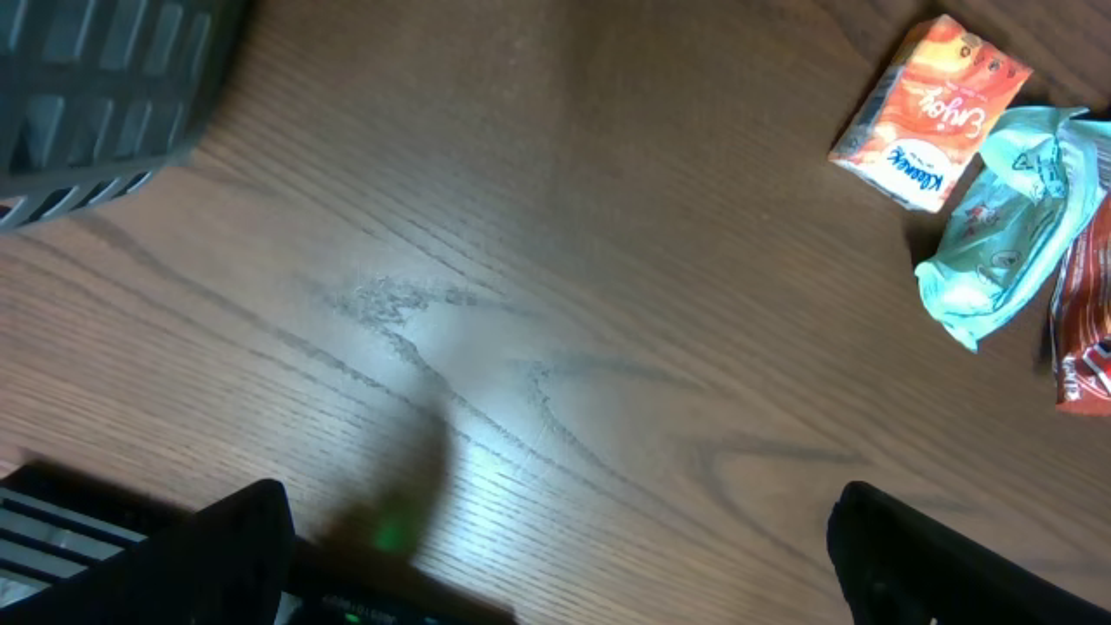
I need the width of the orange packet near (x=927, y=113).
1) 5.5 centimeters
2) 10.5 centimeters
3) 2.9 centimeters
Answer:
1)
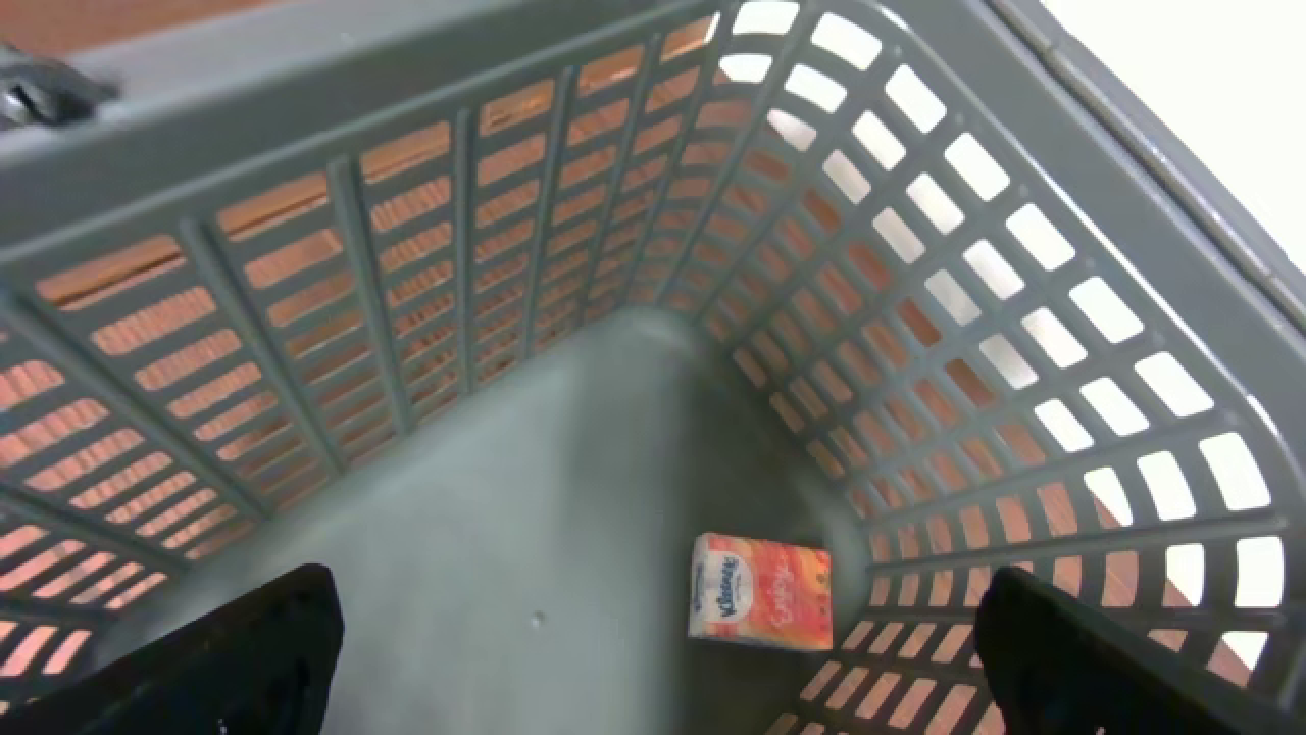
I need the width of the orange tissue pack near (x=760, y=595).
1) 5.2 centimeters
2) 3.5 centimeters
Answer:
1)
